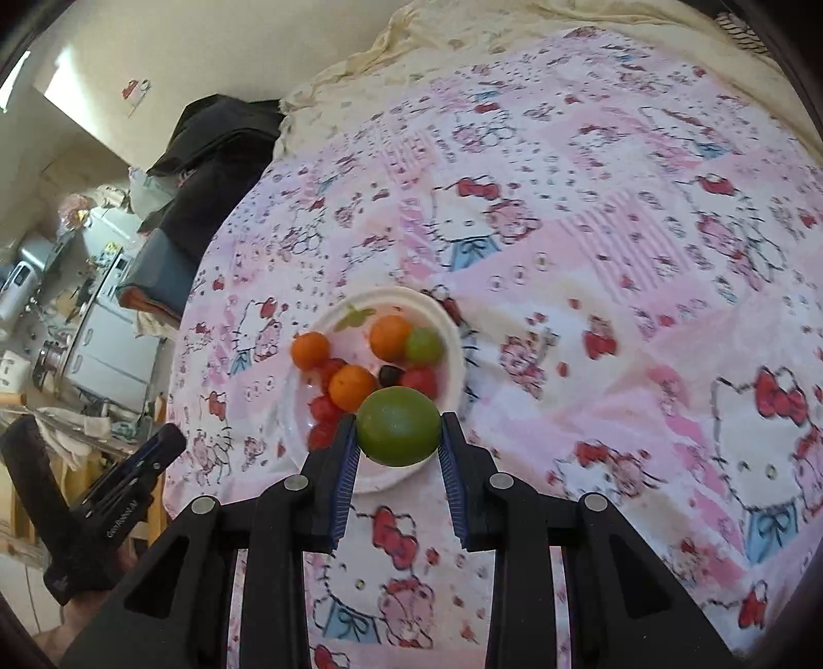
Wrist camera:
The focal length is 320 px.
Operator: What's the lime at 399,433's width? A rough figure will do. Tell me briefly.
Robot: Maybe 3 cm.
